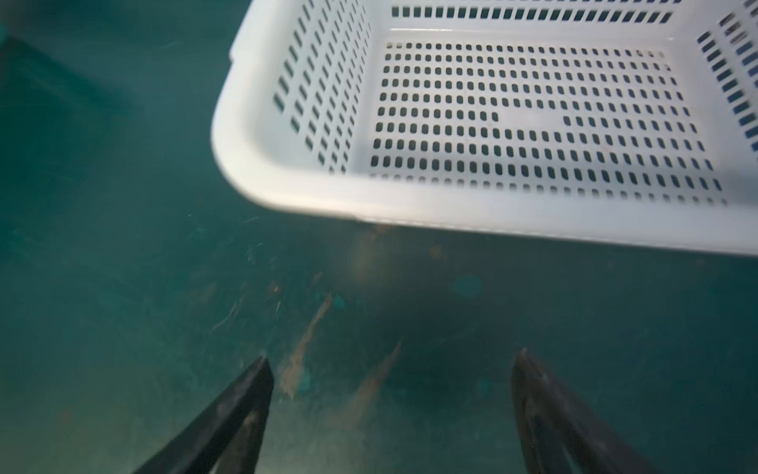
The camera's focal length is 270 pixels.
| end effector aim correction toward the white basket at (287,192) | Left: 0.029 meters; up: 0.057 meters |
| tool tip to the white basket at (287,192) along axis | 0.021 meters |
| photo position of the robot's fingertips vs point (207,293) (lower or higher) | Lower |
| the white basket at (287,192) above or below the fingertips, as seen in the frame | Above |
